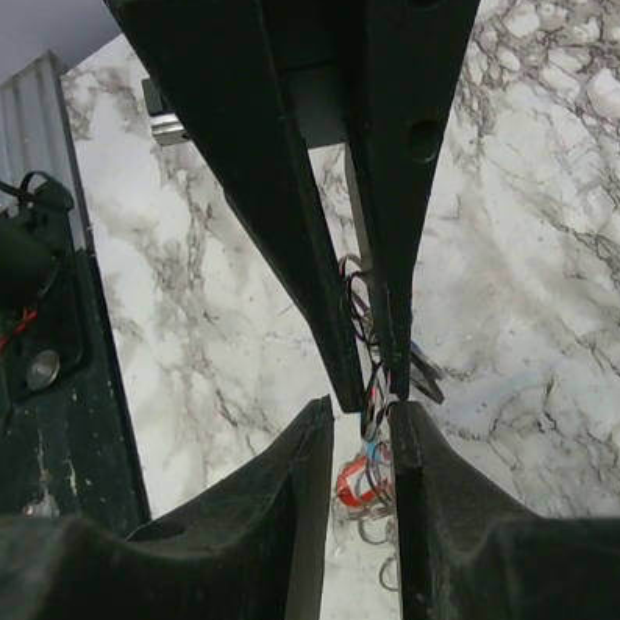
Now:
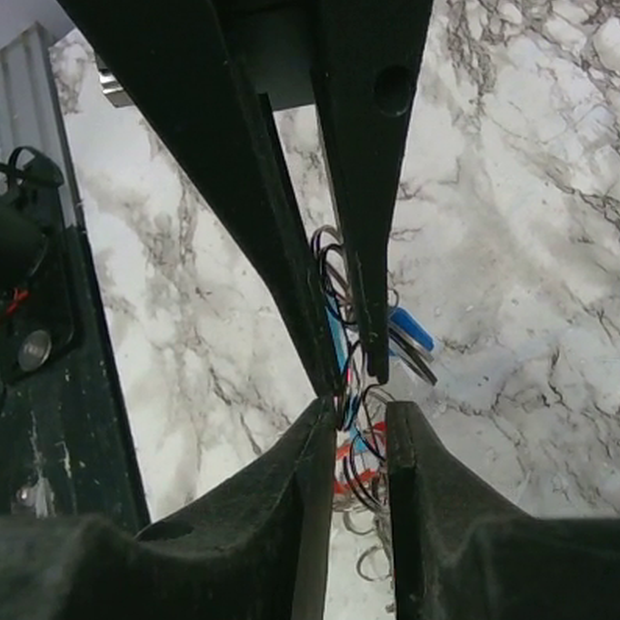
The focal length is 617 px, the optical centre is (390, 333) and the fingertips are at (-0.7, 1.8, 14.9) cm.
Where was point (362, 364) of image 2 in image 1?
[385, 382]
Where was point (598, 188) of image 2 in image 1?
[591, 227]
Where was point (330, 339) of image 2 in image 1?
[356, 359]
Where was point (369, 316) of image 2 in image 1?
[394, 338]
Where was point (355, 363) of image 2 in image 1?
[379, 380]
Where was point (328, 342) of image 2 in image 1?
[355, 362]
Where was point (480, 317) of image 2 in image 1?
[478, 347]
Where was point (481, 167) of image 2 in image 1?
[481, 205]
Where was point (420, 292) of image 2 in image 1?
[422, 322]
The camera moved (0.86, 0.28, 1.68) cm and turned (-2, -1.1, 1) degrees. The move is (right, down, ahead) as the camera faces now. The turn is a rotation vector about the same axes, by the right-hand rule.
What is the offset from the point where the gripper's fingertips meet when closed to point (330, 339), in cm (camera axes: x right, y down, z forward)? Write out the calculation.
In image 1: (356, 359)
Lens distortion: small
With the camera's turn undone = (356, 359) rotated by (2, 1.1, -1) degrees = (368, 338)
Parallax in x = 368 - 330 = 38 px
Pixels from centre = 368 - 390 = -22 px
Depth = (focal length * move right - pixels from centre * move ahead) / parallax = (617 * 0.86 - (-22) * 1.68) / 38 = (530.62 - (-36.96)) / 38 = 567.58 / 38 = 14.9 cm
Right of the camera = (x - centre x) * depth / focal length = (330 - 390) * 14.9 / 617 = -1.4 cm
Down from the camera = (y - centre y) * depth / focal length = (339 - 333) * 14.9 / 617 = 0.1 cm
From the fingertips = (right, down, depth) - fingertips = (-1.4, 0.1, 14.9) - (-0.7, 1.8, 14.9) = (-0.7, -1.7, 0.0) cm
If I closed now, would that point be between the fingertips? maybe
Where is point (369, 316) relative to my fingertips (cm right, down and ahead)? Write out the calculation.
In image 1: (394, 338)
Lens distortion: small
With the camera's turn undone = (394, 338) rotated by (2, 1.1, -1) degrees = (406, 316)
Parallax in x = 406 - 369 = 37 px
Pixels from centre = 406 - 390 = 16 px
Depth = (focal length * move right - pixels from centre * move ahead) / parallax = (617 * 0.86 - 16 * 1.68) / 37 = (530.62 - 26.88) / 37 = 503.74 / 37 = 13.6 cm
Right of the camera = (x - centre x) * depth / focal length = (369 - 390) * 13.6 / 617 = -0.5 cm
Down from the camera = (y - centre y) * depth / focal length = (316 - 333) * 13.6 / 617 = -0.4 cm
From the fingertips = (right, down, depth) - fingertips = (-0.5, -0.4, 13.6) - (-0.7, 1.8, 14.9) = (0.2, -2.2, -1.3) cm
If I closed now, would that point be between the fingertips? no
